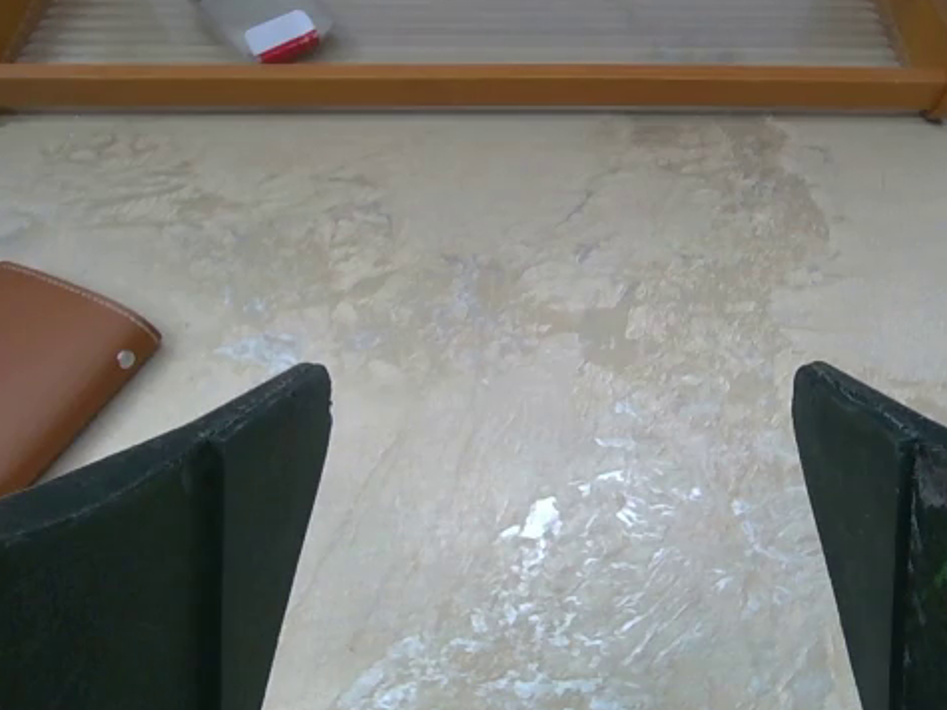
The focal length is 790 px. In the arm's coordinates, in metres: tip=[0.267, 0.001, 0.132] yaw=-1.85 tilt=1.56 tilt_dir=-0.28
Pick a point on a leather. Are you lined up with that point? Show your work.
Leather: at (22, 346)
Going straight down, the gripper lands at: (558, 586)
Offset right in the image ≈ -0.193 m
Offset up in the image ≈ 0.078 m
Image right, in the arm's axes = (cos(yaw), sin(yaw)) = (cos(-1.85), sin(-1.85)) = (-0.276, -0.961)
Image up, in the arm's axes = (-sin(yaw), cos(yaw)) = (0.961, -0.276)
Move = offset right * image right + offset up * image up = -0.193 * (-0.276, -0.961) + 0.078 * (0.961, -0.276) = (0.128, 0.164) m
Target = tip + move = (0.267, 0.001) + (0.128, 0.164) = (0.395, 0.165) m
Distance to move = sqrt(0.128^2 + 0.164^2) = 0.208 m
Lined up (within 0.02 m)? 0.208 >= 0.02, so no
